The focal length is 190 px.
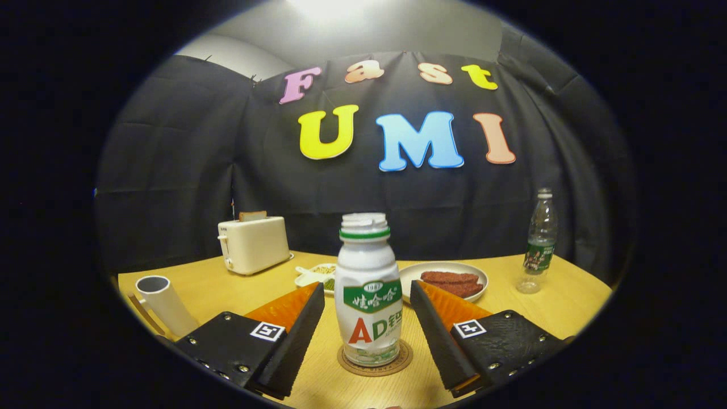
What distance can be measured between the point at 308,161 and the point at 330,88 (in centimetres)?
54.9

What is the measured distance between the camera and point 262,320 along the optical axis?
0.251 feet

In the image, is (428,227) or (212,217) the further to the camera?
(212,217)

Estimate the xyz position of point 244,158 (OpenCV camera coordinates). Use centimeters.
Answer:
(-85.4, -41.9, 102.8)

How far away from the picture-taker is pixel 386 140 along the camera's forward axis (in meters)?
0.750

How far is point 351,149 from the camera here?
2.630 ft

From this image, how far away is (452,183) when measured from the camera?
67.4 centimetres

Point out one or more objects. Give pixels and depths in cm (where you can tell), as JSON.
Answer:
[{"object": "grey cup", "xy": [162, 304]}, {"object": "white juice bottle", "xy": [368, 295]}, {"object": "cream toaster", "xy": [253, 244], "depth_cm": 45.5}, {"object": "round coaster", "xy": [376, 363]}, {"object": "clear water bottle", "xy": [538, 241]}, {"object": "wooden worktop", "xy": [568, 307]}]

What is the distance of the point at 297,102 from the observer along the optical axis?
92.5 cm

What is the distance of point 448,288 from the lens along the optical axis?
300 millimetres

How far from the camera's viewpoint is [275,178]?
94.4cm

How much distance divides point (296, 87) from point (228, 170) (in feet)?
2.676

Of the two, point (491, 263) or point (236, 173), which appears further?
point (236, 173)

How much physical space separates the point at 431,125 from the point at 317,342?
2.875ft

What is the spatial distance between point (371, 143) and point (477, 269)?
2.266 feet

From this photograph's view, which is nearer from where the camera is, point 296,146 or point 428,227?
point 428,227

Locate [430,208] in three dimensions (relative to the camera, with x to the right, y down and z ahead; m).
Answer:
(0.244, -0.014, 0.703)

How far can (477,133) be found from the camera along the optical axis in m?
0.630
